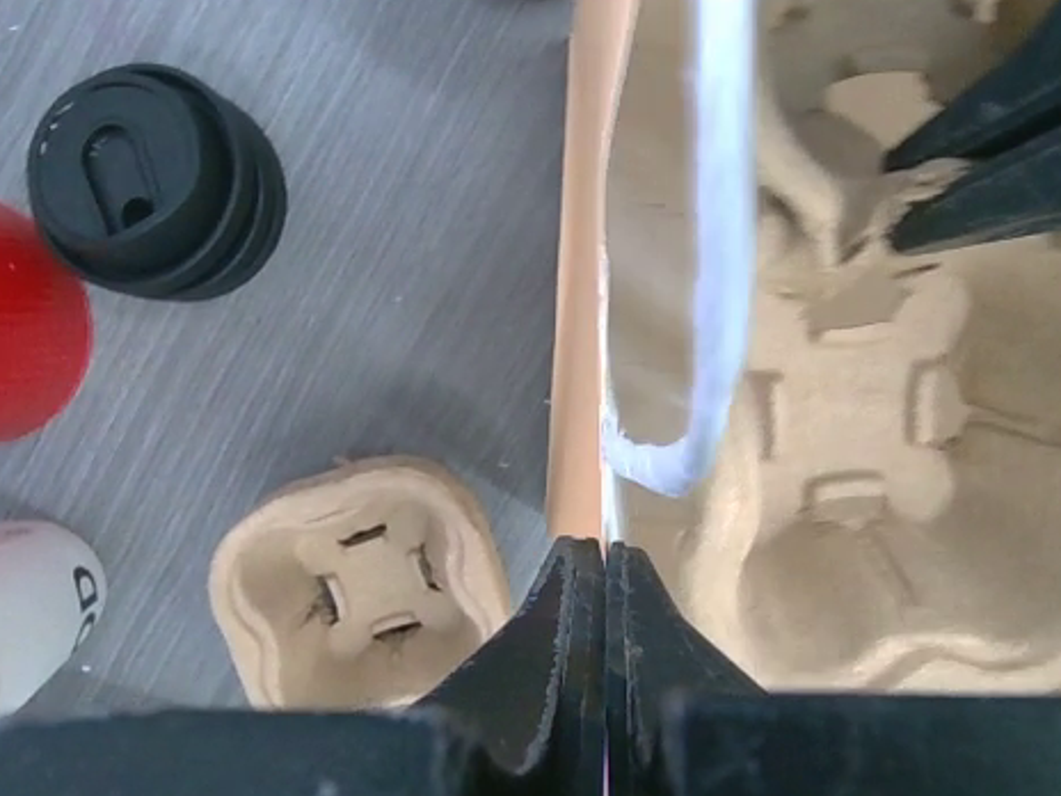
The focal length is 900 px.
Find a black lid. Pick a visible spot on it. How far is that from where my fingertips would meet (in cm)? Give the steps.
Where the fingertips would meet: at (601, 556), depth ~ 14.9 cm
Black lid: at (154, 177), depth ~ 32.9 cm
Ahead = object depth - fingertip depth = 32.9 - 14.9 = 18.0 cm
Right of the fingertips ~ -16.9 cm
Down from the fingertips ~ -11.8 cm
Distance = sqrt(ahead**2 + right**2 + down**2) = sqrt(18.0**2 + (-16.9)**2 + (-11.8)**2) = 27.4 cm
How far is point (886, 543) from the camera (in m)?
0.20
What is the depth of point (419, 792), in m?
0.03
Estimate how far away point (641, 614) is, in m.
0.11
